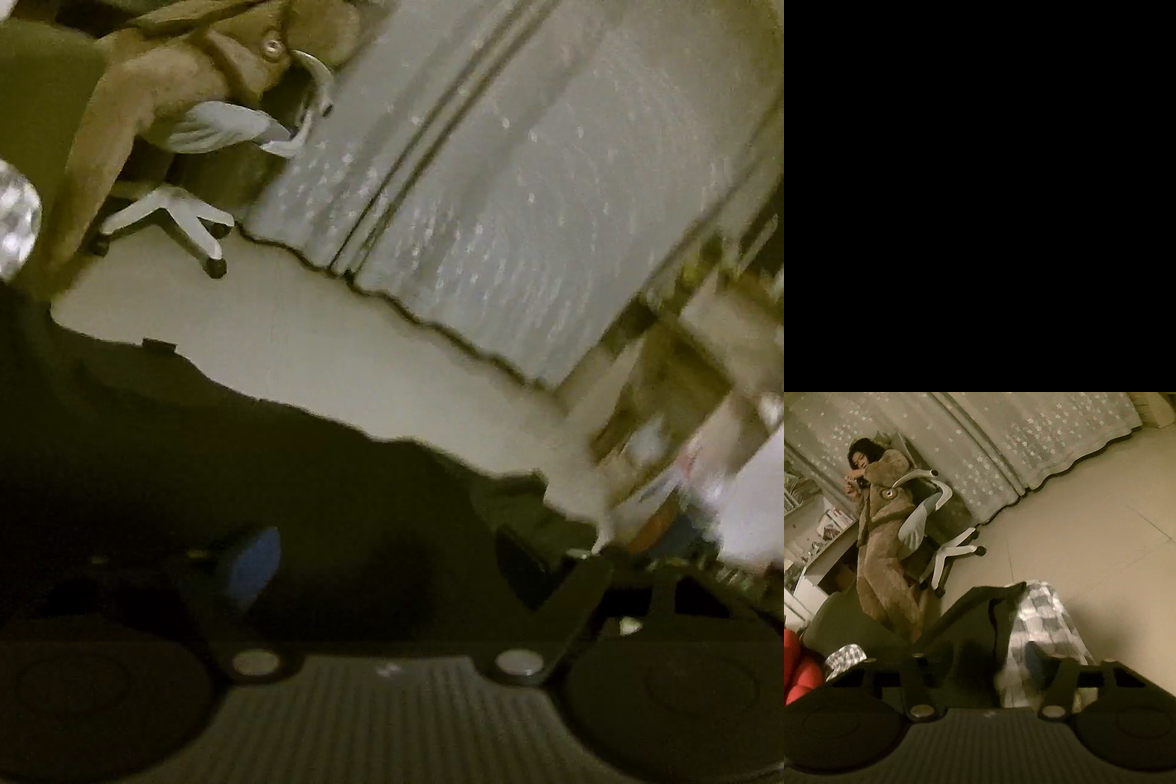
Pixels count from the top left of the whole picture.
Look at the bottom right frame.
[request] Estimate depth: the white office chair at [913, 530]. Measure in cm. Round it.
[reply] 104 cm.
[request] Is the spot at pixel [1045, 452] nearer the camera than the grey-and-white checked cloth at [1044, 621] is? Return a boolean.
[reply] False
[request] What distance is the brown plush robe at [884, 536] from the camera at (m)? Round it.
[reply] 0.97 m.
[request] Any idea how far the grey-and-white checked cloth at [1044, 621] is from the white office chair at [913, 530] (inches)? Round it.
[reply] 39 in.
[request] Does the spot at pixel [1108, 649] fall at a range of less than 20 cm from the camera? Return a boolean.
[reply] False
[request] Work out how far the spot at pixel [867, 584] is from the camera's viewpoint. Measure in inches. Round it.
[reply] 38 in.
